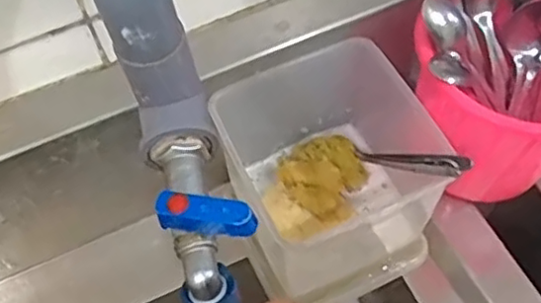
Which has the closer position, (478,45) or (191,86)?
(191,86)

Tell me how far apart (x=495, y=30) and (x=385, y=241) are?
7.78 inches

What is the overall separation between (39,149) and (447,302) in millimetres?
346

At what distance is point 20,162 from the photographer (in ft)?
1.42

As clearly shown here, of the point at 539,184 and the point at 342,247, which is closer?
the point at 342,247

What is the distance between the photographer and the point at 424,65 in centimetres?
46.6

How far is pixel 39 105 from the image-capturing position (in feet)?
1.44

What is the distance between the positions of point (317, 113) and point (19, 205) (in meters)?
0.25

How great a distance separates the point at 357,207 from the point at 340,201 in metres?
0.02

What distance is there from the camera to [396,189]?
0.54m

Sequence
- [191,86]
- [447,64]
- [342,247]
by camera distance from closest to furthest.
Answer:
[191,86] → [447,64] → [342,247]

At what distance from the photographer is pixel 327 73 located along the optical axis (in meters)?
0.52

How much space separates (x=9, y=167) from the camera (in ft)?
1.41

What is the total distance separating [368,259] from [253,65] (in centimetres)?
18.3

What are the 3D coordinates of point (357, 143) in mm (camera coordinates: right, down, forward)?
(78, -7, 572)

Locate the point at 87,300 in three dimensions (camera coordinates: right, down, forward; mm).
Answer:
(-161, 132, 558)

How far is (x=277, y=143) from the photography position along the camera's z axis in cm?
55.2

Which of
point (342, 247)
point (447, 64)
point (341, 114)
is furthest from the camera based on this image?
point (341, 114)

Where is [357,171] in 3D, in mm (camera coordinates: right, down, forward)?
(73, 17, 536)

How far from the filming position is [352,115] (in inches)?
22.18

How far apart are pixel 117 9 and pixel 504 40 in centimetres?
39.2

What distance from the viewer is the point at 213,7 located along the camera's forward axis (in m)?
0.51
